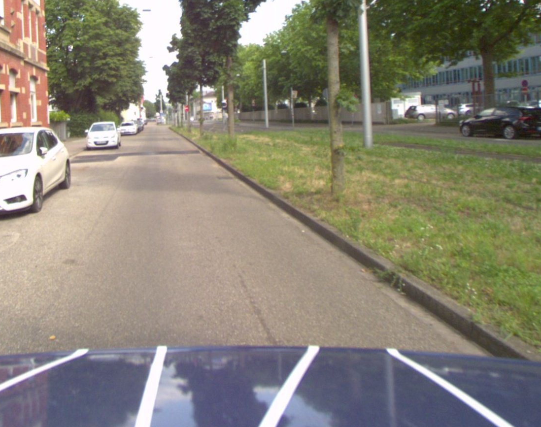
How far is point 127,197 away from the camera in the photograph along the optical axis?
9.28m

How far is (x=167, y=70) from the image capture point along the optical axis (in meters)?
35.5

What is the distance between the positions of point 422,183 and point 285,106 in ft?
219

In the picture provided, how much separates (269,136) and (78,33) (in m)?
21.6

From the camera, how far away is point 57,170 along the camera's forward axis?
874 centimetres

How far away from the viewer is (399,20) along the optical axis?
29519 mm

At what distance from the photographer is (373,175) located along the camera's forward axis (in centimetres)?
1130

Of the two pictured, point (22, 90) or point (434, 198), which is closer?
point (434, 198)

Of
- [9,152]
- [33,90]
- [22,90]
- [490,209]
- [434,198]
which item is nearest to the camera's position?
[490,209]

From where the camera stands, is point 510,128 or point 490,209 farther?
point 510,128

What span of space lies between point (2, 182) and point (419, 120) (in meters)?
39.5

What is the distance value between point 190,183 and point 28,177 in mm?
4765

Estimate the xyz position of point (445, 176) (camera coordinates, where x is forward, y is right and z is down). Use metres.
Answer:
(10.99, 3.61, -0.91)

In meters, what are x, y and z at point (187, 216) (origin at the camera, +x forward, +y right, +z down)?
(7.59, -1.44, 0.07)

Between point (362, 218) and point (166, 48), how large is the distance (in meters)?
32.3

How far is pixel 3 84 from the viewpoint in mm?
15835

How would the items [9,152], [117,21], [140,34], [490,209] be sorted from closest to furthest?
[490,209] → [9,152] → [140,34] → [117,21]

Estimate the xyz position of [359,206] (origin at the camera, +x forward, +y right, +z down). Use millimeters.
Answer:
(7309, 1215, -152)

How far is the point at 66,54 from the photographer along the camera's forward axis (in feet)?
121

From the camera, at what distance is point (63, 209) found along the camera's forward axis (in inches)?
320

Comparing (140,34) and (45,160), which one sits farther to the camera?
(140,34)

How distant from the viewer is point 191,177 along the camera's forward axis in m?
12.5

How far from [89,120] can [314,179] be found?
115ft
